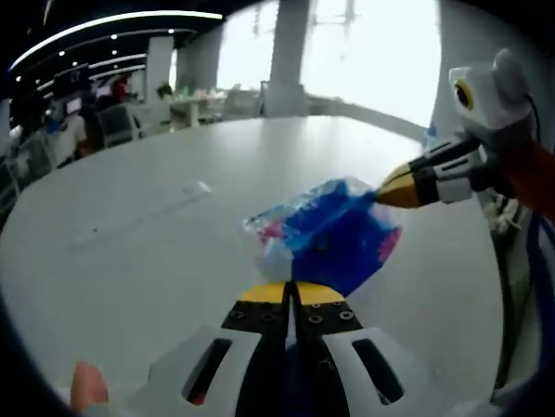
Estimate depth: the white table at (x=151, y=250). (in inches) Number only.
8.8
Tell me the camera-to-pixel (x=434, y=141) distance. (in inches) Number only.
41.3
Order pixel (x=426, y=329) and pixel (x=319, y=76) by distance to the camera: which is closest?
pixel (x=426, y=329)
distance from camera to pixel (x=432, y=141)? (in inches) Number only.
41.6
